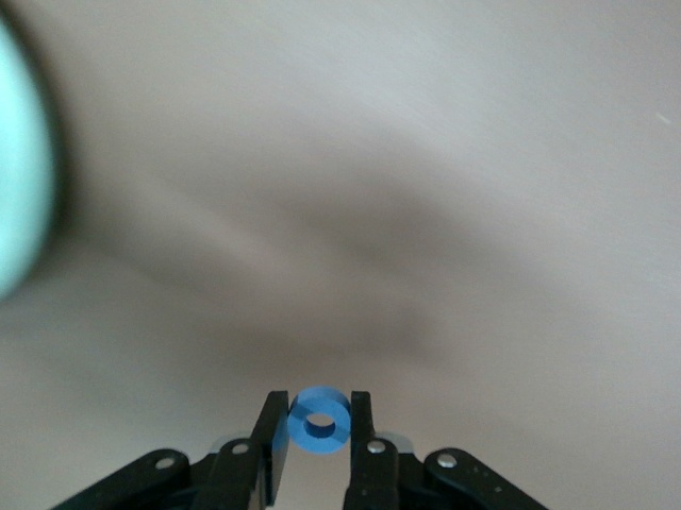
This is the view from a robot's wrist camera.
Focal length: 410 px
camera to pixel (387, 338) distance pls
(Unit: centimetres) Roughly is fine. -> Around 23 cm
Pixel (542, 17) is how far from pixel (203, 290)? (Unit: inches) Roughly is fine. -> Around 8 in
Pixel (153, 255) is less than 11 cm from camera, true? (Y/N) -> N
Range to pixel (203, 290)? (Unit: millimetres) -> Around 229 mm
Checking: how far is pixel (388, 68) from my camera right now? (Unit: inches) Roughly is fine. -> Around 7 in
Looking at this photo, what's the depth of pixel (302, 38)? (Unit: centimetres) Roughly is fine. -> Around 19 cm
